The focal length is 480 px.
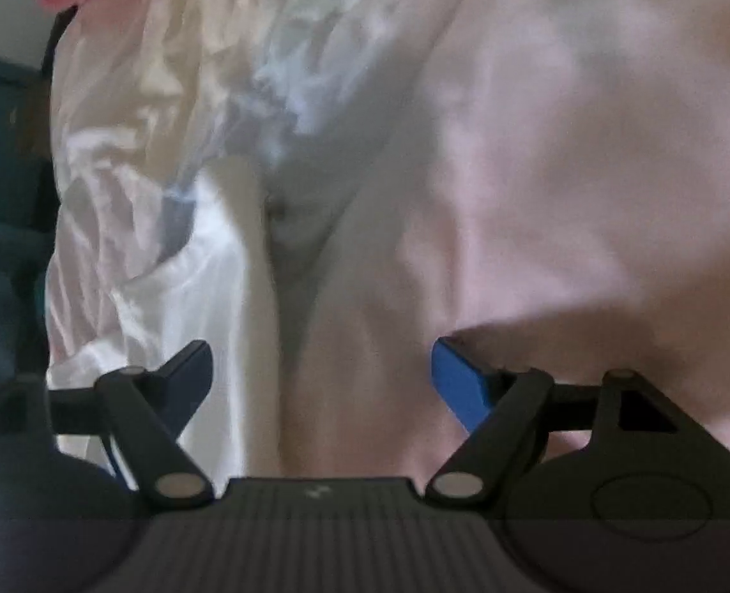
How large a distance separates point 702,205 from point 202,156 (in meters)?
0.299

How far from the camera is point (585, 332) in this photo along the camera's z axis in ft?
0.399

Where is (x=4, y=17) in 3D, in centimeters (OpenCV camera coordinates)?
(-120.7, -91.2, 102.8)

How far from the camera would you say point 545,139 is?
0.439 ft

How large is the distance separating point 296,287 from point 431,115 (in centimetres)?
9.1

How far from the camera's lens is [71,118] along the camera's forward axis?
0.490 meters

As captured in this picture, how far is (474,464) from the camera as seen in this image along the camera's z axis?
6.7cm

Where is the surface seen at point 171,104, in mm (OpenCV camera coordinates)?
(-166, -164, 357)

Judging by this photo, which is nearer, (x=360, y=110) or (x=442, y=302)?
(x=442, y=302)

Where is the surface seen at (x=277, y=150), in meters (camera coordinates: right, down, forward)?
(-0.047, -0.079, 0.243)

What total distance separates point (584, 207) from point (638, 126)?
0.097ft

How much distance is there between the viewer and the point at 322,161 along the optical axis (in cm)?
21.5

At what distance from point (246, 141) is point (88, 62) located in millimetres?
431

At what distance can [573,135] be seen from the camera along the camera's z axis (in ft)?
0.419

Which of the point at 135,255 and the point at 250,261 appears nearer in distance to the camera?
the point at 250,261

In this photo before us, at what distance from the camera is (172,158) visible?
33.8cm

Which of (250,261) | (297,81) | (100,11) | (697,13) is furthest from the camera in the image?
(100,11)

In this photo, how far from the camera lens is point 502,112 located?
0.479 feet

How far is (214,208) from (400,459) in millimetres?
130

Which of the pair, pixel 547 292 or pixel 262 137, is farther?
pixel 262 137

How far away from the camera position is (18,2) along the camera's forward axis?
3.262ft

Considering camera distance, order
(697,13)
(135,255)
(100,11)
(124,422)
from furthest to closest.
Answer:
(100,11) → (135,255) → (697,13) → (124,422)

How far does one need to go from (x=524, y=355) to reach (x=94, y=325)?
0.430 m
